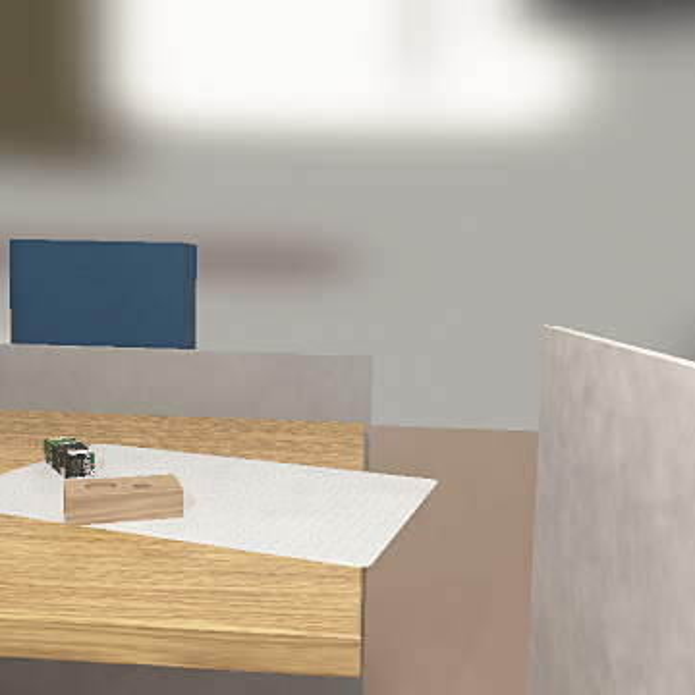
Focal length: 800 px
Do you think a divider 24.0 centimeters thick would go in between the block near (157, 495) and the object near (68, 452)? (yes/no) No
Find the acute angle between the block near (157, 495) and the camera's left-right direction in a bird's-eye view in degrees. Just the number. 22
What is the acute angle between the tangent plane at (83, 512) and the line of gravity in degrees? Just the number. 0
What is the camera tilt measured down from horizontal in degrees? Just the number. 5
